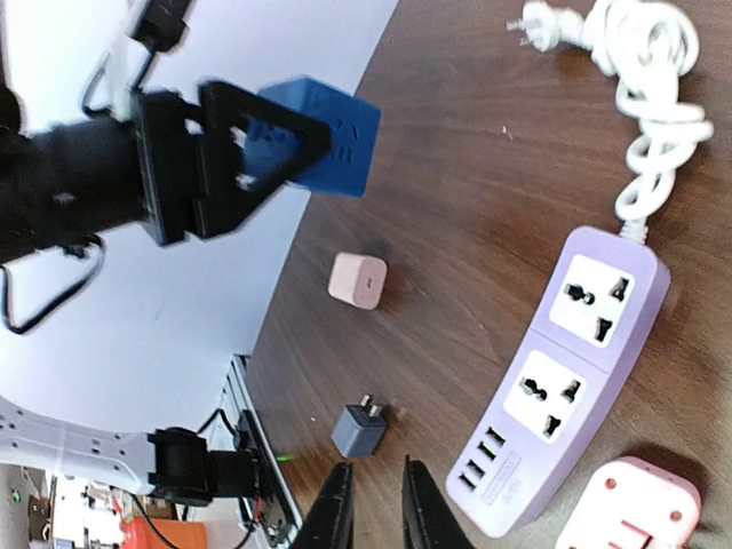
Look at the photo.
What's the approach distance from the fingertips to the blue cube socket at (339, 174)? 6.3in ahead.
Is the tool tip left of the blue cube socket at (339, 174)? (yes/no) No.
